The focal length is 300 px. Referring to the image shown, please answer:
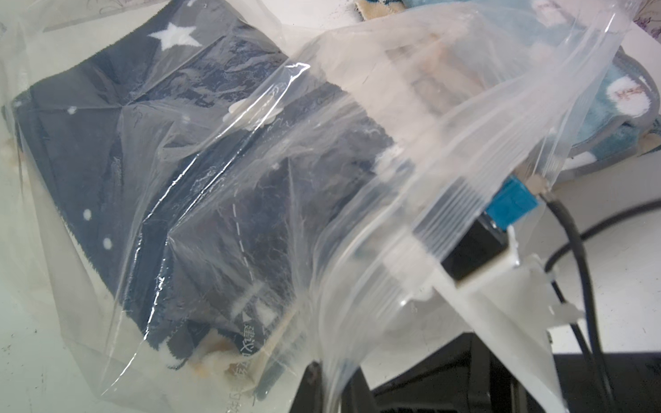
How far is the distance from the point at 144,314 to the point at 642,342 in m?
0.44

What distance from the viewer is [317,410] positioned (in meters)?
0.07

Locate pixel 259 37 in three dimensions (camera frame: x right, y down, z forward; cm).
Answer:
(-7.7, -17.1, 32.7)

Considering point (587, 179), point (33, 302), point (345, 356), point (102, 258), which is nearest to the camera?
point (345, 356)

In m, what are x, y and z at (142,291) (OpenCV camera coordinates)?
(-0.141, 0.060, 0.227)

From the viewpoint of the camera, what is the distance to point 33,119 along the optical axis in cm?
27.4

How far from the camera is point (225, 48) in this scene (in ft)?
1.04

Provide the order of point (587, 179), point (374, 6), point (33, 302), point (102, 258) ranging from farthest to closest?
point (374, 6) > point (587, 179) > point (33, 302) > point (102, 258)

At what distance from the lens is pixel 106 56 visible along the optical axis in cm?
31.3

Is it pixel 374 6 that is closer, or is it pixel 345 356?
pixel 345 356

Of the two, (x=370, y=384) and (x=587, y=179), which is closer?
(x=370, y=384)

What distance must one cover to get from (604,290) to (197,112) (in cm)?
43.3

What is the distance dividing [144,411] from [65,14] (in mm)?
506

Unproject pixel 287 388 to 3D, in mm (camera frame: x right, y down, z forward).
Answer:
(-34, 136, 240)

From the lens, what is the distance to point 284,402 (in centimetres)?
23.6

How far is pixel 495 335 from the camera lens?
10.3cm

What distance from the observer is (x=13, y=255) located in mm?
297

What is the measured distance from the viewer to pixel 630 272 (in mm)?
308

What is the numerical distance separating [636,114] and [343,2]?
0.40 m

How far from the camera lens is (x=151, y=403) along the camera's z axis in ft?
0.81

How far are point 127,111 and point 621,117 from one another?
1.659ft

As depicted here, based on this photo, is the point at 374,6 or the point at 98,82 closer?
the point at 98,82

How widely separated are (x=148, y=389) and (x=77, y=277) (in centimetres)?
11.7
